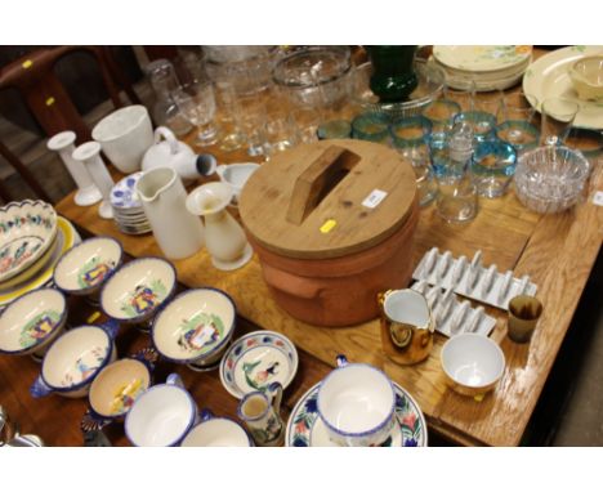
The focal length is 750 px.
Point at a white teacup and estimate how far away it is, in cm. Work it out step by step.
Position in the image: (357, 405)
Endpoints: (342, 356), (369, 444)
Apparent size = √((369 − 342)² + (444 − 356)²) = 92 px
Actual size ≈ 11.4 cm
Depth = focal length × actual size ÷ apparent size = 750 × 11.4 ÷ 92 = 92.9 cm
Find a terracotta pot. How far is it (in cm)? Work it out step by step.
Position in the image: (340, 278)
Endpoints: (273, 295), (411, 262)
Apparent size = √((411 − 273)² + (295 − 262)²) = 142 px
Actual size ≈ 18.4 cm
Depth = focal length × actual size ÷ apparent size = 750 × 18.4 ÷ 142 = 97.2 cm
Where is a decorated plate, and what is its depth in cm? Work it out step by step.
Position in the image: (318, 434)
Endpoints: (287, 424), (425, 423)
Apparent size = √((425 − 287)² + (424 − 423)²) = 138 px
Actual size ≈ 16.9 cm
Depth = focal length × actual size ÷ apparent size = 750 × 16.9 ÷ 138 = 91.8 cm
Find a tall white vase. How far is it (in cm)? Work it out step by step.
Position in the image: (170, 213)
Endpoints: (151, 170), (187, 256)
Apparent size = √((187 − 151)² + (256 − 170)²) = 93 px
Actual size ≈ 14.5 cm
Depth = focal length × actual size ÷ apparent size = 750 × 14.5 ÷ 93 = 116.9 cm
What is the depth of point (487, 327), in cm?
98.7
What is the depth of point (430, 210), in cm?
117.9
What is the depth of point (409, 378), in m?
0.964
